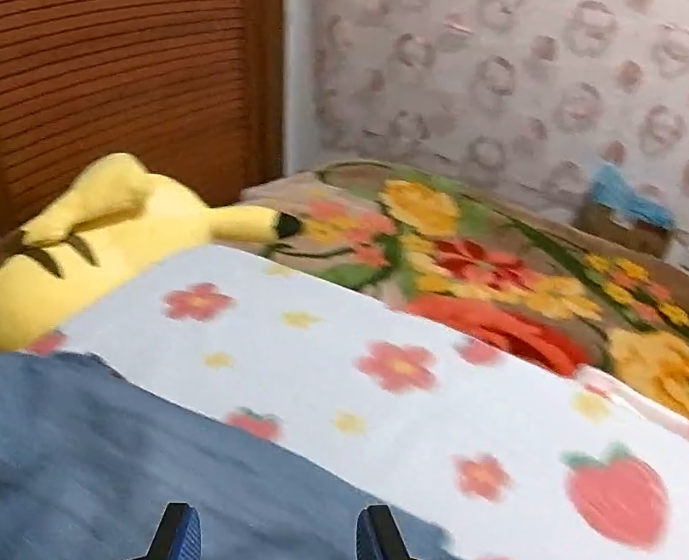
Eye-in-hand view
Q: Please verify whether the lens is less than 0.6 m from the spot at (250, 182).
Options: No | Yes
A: No
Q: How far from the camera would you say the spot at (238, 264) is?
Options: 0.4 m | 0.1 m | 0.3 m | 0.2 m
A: 0.4 m
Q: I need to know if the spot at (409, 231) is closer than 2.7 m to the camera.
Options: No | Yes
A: Yes
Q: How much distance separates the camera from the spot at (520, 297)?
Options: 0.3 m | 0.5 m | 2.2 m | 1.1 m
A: 1.1 m
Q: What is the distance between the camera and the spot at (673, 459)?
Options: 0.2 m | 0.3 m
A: 0.3 m
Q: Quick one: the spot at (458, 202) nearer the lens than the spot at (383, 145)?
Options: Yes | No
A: Yes
